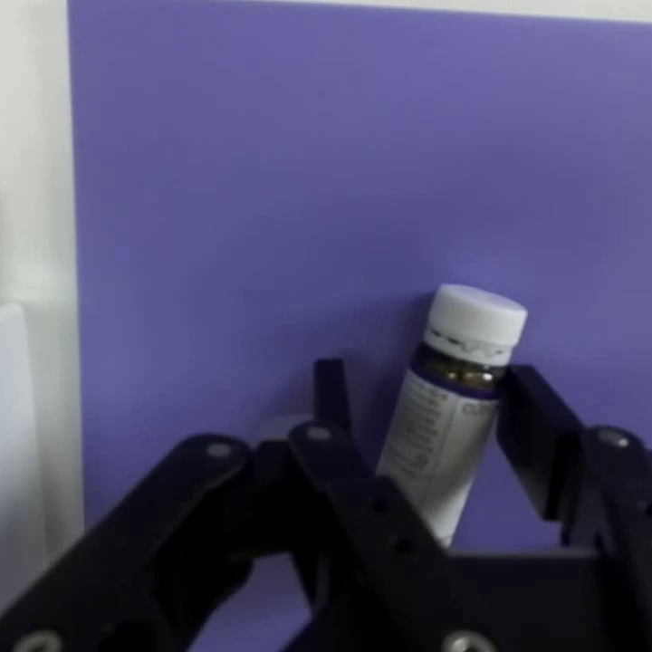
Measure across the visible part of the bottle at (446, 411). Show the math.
Real size ≈ 2.3 cm
Edge pixels: (399, 397), (492, 426)
Size in pixels = √((492 − 399)² + (426 − 397)²) = 97 px
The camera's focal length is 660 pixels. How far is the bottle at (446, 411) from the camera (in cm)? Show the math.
Distance from the camera = focal length × real size ÷ size in pixels = 660 × 2.3 ÷ 97 = 15.6 cm
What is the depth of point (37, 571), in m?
0.19
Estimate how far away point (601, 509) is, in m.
0.10
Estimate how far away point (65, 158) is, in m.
0.17
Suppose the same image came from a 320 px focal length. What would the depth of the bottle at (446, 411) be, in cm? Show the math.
Distance from the camera = focal length × real size ÷ size in pixels = 320 × 2.3 ÷ 97 = 7.6 cm
